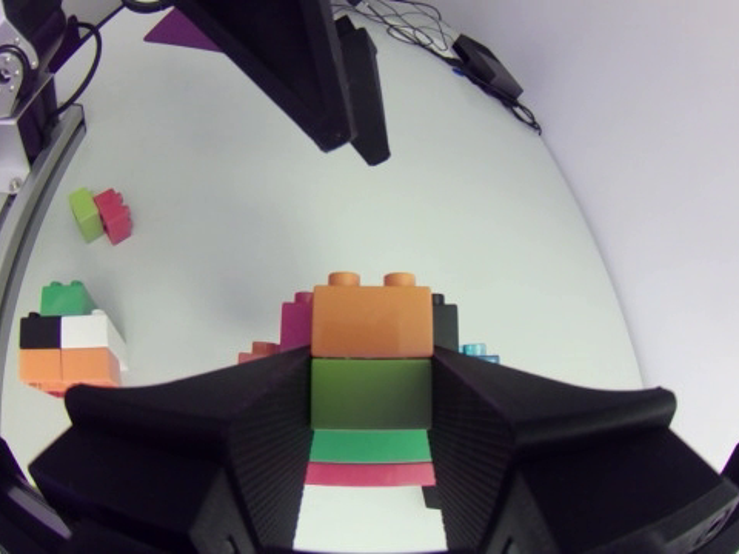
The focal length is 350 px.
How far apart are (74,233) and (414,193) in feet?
1.231

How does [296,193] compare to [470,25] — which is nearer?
[296,193]

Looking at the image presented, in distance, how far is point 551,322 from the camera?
433mm

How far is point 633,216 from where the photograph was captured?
1.842 feet

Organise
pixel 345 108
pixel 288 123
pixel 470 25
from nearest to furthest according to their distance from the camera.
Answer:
pixel 345 108, pixel 288 123, pixel 470 25

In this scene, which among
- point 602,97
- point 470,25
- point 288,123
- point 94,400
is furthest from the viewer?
point 470,25

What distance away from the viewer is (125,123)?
27.9 cm

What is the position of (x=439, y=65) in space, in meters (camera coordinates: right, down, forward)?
(0.165, -0.501, 0.712)

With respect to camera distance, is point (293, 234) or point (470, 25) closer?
point (293, 234)

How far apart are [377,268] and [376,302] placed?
24.7 cm

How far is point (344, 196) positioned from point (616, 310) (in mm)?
557

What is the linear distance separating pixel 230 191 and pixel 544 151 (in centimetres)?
74.4

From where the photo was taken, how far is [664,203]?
49.2 cm

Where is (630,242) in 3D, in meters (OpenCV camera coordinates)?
(0.531, -0.064, 0.568)

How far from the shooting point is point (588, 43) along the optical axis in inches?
24.34

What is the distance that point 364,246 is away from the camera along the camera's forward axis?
0.346m

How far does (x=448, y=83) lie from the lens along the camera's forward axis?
2.204 feet

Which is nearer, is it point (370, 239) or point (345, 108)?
point (345, 108)

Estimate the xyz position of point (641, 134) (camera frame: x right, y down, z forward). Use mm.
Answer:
(574, -293, 528)

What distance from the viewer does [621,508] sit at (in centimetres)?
2.7

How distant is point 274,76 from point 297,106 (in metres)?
0.012

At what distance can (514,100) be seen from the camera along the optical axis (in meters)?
0.758

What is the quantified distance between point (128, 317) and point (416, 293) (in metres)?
0.227
